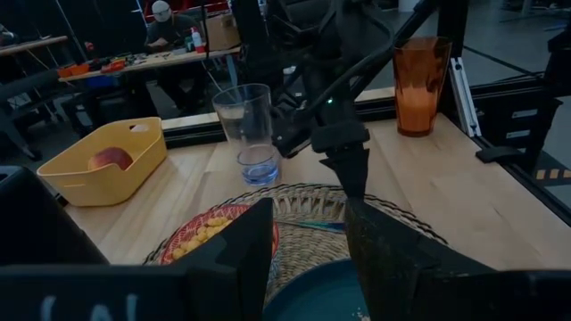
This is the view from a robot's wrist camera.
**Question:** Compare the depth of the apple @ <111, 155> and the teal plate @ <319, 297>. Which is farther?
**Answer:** The apple lies farther out.

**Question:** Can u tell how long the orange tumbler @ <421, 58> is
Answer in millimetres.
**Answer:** Around 168 millimetres long.

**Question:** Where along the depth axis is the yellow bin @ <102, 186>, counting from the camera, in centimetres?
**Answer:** 45.4 centimetres from the camera.

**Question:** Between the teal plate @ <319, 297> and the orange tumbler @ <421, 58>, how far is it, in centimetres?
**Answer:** Estimated: 39.7 centimetres.

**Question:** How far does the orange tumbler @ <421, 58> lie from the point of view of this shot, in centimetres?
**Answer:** About 45.9 centimetres.

